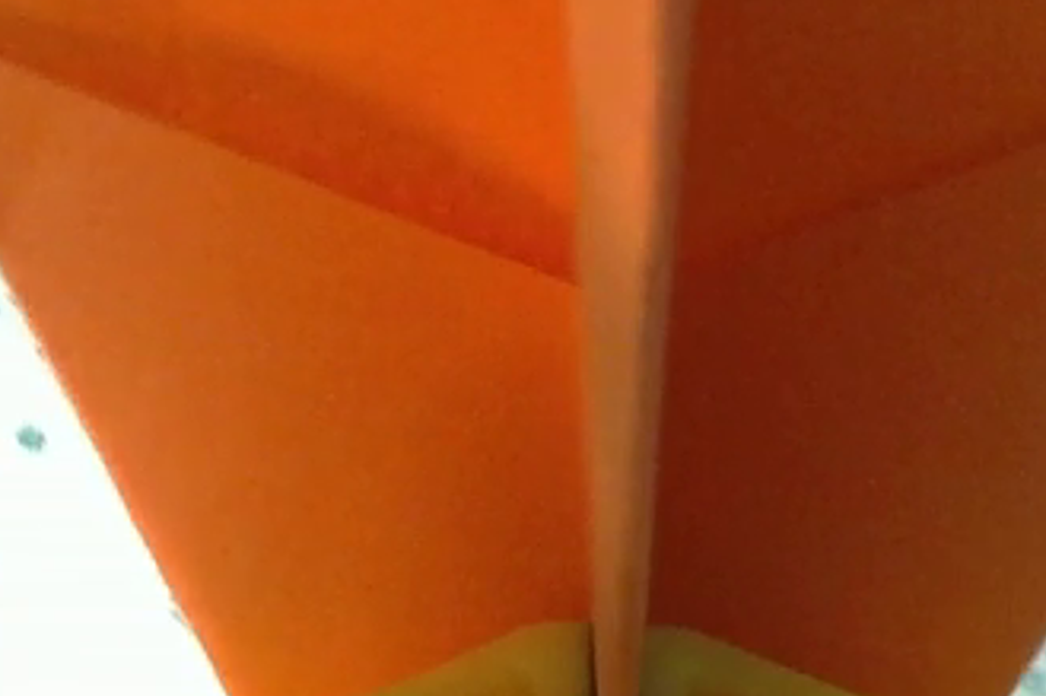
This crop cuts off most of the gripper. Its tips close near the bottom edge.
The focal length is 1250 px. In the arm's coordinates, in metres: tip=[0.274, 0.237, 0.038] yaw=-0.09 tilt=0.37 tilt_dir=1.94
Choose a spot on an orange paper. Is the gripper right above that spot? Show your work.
Orange paper: at (853, 23)
Going straight down, the gripper lands at: (661, 542)
Offset right in the image ≈ 0.017 m
Offset up in the image ≈ 0.050 m
Image right, in the arm's axes = (cos(yaw), sin(yaw)) = (cos(-0.09), sin(-0.09)) = (0.996, -0.090)
Image up, in the arm's axes = (-sin(yaw), cos(yaw)) = (0.090, 0.996)
Move = offset right × image right + offset up × image up = 0.017 × (0.996, -0.090) + 0.050 × (0.090, 0.996) = (0.021, 0.048) m
Target = tip + move = (0.274, 0.237) + (0.021, 0.048) = (0.295, 0.285) m
Distance to move = √(0.021² + 0.048²) = 0.052 m
Lined up (within 0.02 m)? 0.052 ≥ 0.02, so no
